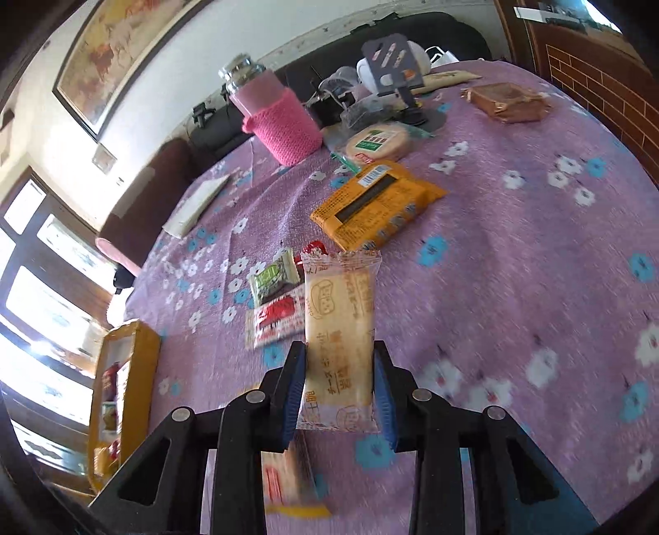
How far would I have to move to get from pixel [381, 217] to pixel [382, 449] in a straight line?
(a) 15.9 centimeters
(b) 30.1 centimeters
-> (a) 15.9 centimeters
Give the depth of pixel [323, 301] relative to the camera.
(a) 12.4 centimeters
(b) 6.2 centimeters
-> (a) 12.4 centimeters
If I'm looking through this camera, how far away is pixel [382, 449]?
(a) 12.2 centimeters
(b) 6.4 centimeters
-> (a) 12.2 centimeters
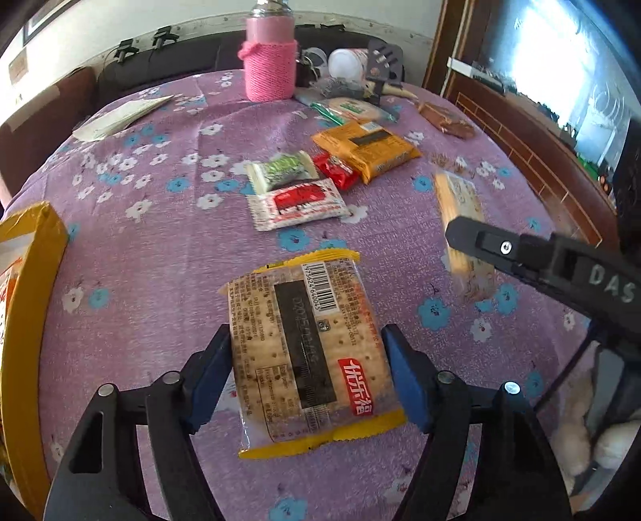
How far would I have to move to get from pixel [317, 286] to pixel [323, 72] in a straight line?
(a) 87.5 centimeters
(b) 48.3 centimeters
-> (b) 48.3 centimeters
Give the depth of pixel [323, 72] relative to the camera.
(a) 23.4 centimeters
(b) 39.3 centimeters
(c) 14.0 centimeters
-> (b) 39.3 centimeters
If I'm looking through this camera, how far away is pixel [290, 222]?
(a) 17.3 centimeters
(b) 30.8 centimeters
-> (a) 17.3 centimeters
